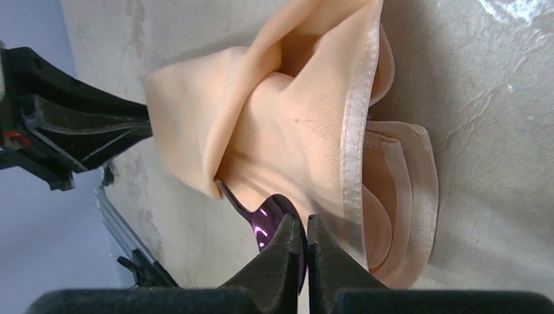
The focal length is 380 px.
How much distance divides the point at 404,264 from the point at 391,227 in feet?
0.065

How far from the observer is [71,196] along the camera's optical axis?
0.710 m

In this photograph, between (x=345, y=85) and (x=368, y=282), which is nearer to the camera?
(x=368, y=282)

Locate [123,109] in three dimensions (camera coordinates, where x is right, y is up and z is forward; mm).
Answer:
(-125, 38, 323)

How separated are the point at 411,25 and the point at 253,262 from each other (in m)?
0.110

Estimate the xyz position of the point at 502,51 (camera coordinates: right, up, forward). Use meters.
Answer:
(0.075, 0.035, 0.122)

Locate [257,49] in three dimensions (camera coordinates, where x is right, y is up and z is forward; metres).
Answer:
(-0.008, 0.046, 0.168)

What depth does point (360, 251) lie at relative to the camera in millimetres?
140

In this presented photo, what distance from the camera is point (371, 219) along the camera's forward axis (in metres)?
0.157

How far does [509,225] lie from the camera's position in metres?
0.132

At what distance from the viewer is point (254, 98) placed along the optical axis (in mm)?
177

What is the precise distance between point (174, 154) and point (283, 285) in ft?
0.834

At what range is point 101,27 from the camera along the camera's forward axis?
454 mm

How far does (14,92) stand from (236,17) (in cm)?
14.9

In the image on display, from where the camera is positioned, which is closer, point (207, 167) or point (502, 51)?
point (502, 51)

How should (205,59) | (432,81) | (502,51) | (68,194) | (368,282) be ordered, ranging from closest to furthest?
(368,282)
(502,51)
(432,81)
(205,59)
(68,194)

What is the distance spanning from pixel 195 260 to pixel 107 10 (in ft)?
0.917

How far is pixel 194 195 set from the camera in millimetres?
367

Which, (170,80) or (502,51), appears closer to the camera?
(502,51)

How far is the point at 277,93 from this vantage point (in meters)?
0.160

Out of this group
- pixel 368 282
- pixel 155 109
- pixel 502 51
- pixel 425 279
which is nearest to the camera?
pixel 368 282

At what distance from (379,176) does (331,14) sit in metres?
0.070

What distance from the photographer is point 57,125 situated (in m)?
0.266
